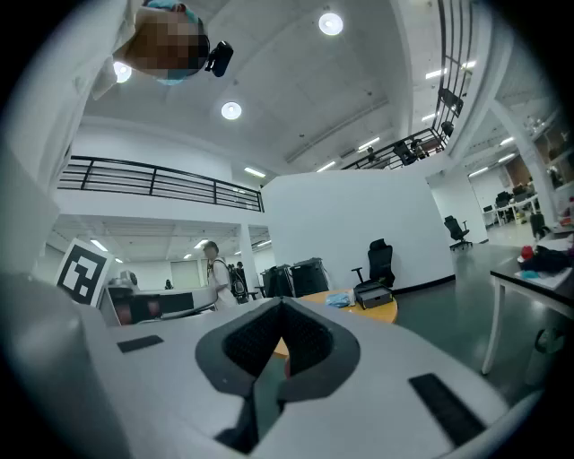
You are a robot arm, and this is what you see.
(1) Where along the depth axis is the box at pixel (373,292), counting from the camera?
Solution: 774 mm or so.
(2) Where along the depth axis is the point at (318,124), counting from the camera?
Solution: 4448 mm or so.
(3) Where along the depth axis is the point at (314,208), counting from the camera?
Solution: 2991 mm or so.
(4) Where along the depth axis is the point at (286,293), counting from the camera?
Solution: 2653 mm or so.
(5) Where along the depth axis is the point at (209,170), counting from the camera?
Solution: 3232 mm or so.
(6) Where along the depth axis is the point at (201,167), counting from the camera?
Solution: 3078 mm or so.
